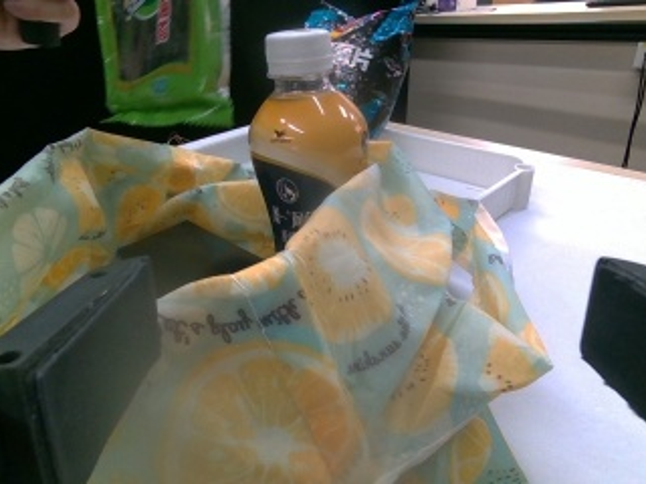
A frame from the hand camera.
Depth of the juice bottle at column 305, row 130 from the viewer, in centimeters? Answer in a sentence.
The distance from the camera to the juice bottle at column 305, row 130 is 19.9 cm.

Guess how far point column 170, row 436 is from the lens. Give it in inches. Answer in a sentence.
Along the camera's viewing axis, point column 170, row 436 is 4.5 in out.

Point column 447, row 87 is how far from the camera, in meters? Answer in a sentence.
Looking through the camera, point column 447, row 87 is about 1.703 m away.

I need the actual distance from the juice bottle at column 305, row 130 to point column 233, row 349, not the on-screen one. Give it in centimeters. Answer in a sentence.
The juice bottle at column 305, row 130 and point column 233, row 349 are 11.6 cm apart.

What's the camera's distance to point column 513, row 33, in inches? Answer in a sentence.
In camera coordinates, point column 513, row 33 has a depth of 44.3 in.

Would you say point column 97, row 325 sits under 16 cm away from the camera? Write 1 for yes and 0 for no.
1

